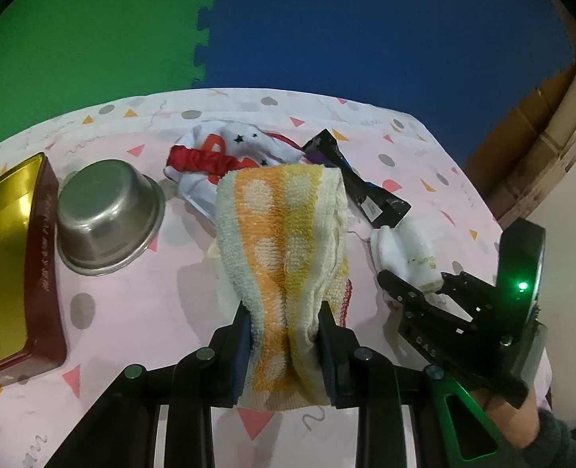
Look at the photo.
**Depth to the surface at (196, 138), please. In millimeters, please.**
about 206 millimeters

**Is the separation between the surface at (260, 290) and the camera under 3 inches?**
no

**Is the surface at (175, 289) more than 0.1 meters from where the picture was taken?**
yes

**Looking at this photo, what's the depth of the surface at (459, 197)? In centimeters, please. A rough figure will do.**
about 41 centimeters

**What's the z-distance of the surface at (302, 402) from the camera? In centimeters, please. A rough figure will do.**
about 10 centimeters

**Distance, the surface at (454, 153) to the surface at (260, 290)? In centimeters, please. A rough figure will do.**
about 95 centimeters

